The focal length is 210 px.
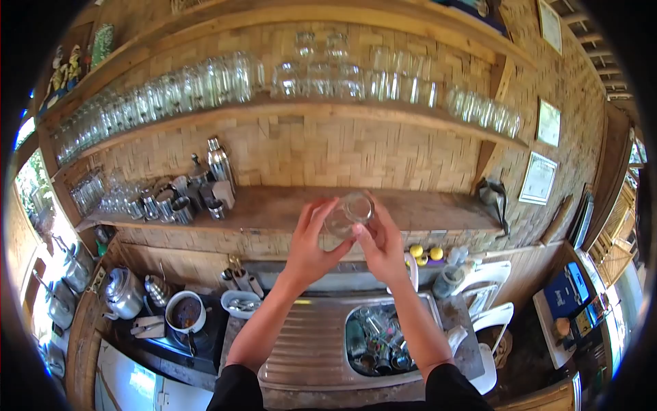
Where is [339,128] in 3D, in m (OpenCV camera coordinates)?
(0.025, -0.258, 0.591)

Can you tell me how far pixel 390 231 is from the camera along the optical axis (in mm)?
321

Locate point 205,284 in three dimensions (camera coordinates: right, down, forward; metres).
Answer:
(-0.651, 0.364, 0.914)

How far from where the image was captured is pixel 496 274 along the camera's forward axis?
0.898 m

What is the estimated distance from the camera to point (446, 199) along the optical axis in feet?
2.185

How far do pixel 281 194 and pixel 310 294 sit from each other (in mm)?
455

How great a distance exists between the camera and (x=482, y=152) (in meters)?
0.606

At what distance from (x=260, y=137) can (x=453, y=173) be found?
26.40 inches

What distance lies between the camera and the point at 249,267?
0.827 m

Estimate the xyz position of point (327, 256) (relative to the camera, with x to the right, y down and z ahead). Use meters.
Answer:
(-0.005, 0.066, 0.335)

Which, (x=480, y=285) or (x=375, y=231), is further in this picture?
(x=480, y=285)

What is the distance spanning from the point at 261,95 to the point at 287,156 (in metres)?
0.217

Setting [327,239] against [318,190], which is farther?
[318,190]

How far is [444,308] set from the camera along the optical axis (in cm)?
75.0

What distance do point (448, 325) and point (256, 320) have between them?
0.754 metres

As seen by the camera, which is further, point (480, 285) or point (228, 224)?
point (480, 285)

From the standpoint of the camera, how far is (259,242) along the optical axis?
81.0cm

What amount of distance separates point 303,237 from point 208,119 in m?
0.525

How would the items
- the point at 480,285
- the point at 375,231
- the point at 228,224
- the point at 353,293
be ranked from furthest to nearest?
the point at 480,285 > the point at 353,293 > the point at 228,224 > the point at 375,231

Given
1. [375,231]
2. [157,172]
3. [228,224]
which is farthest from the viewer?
[157,172]

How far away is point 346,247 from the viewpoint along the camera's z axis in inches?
13.61

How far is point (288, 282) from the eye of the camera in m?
0.325

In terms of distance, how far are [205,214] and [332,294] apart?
0.596 m
